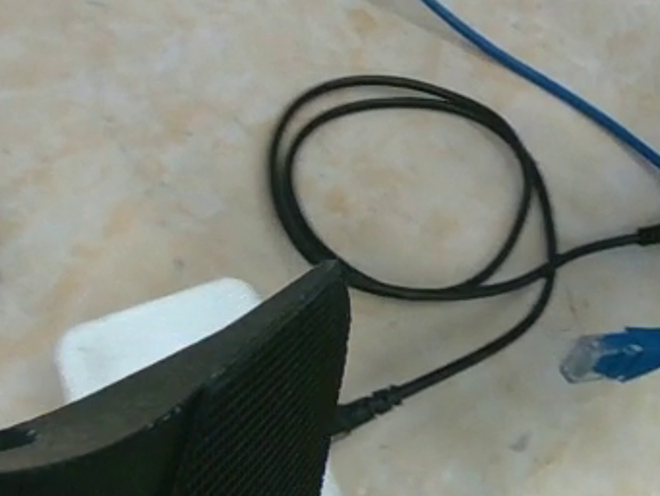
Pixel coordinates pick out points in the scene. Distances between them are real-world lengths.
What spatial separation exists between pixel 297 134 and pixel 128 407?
316 mm

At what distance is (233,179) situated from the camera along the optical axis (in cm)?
38.7

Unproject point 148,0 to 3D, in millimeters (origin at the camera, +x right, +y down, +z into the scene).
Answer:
(-86, -120, 428)

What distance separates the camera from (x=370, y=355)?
35.5cm

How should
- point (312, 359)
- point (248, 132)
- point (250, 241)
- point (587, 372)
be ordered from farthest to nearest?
1. point (248, 132)
2. point (250, 241)
3. point (587, 372)
4. point (312, 359)

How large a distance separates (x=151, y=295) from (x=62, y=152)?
76 mm

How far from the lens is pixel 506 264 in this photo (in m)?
0.382

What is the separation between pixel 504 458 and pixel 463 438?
1.8 centimetres

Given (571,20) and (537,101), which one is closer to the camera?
(537,101)

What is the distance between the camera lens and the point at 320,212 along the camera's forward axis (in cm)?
38.4

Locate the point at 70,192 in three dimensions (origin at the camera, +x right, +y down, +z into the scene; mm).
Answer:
(-102, -24, 374)

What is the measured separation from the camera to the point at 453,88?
0.428 m

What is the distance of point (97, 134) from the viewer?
38.9 centimetres

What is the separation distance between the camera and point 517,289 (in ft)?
1.236

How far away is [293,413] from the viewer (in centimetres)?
12.0

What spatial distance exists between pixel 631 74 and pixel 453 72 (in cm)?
10.8

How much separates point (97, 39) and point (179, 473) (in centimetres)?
36.0

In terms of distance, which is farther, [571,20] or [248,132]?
[571,20]

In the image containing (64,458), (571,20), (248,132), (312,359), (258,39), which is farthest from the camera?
(571,20)

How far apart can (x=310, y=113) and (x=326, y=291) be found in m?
0.283

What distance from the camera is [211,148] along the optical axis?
39.3 centimetres

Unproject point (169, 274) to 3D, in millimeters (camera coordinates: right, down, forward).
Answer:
(-62, 10, 363)

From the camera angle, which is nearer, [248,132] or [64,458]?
[64,458]
